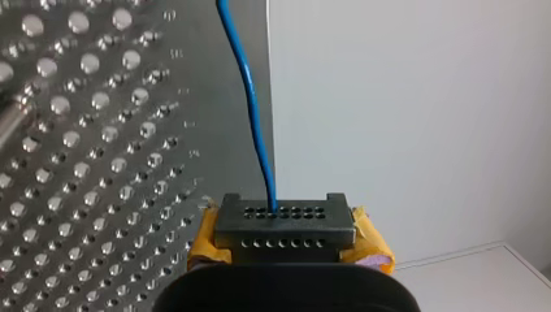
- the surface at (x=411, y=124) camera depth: 42 inches
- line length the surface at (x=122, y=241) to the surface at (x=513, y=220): 58 inches
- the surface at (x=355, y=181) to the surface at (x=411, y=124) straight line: 9 inches
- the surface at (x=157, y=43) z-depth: 8 inches
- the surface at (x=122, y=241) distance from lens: 10 inches
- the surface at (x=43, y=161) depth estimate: 9 inches
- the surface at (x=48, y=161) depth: 9 inches
